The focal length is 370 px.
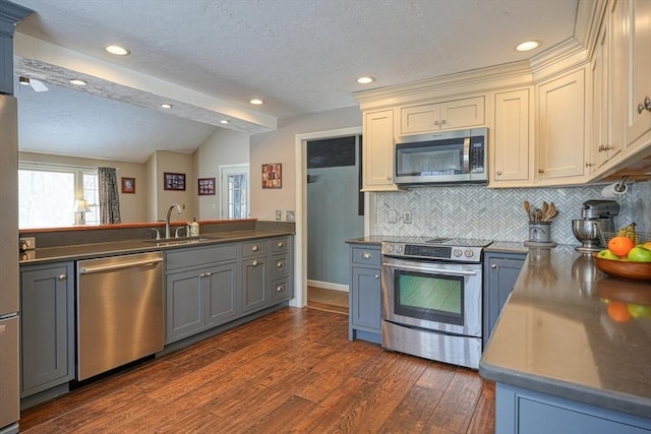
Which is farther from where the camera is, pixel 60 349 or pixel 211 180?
pixel 211 180

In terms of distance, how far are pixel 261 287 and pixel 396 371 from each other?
173 cm

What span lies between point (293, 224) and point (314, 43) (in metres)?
2.29

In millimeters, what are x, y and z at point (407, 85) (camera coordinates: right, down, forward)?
(709, -1137, 3174)

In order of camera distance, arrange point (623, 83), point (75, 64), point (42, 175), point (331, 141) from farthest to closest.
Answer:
point (42, 175)
point (331, 141)
point (75, 64)
point (623, 83)

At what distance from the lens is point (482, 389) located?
7.82 feet

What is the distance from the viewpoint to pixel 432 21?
2111 mm

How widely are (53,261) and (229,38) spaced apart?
5.69 ft

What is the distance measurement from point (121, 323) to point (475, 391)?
95.1 inches

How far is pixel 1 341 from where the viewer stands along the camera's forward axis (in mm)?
1837

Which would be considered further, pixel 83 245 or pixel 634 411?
pixel 83 245

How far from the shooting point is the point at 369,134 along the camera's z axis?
11.3ft

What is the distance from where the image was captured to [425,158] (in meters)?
3.11

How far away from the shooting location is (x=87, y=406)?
7.14 feet

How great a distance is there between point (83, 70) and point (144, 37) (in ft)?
1.99

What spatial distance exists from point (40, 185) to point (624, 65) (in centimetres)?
788

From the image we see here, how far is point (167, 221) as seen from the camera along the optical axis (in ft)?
11.4

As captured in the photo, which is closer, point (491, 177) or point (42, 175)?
point (491, 177)

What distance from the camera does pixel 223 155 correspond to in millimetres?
7371

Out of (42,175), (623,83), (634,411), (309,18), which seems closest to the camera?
(634,411)

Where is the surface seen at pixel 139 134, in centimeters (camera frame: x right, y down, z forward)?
(-334, -148, 658)

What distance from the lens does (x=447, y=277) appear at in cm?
277

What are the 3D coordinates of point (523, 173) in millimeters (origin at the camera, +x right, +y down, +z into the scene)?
(1497, -331, 2771)
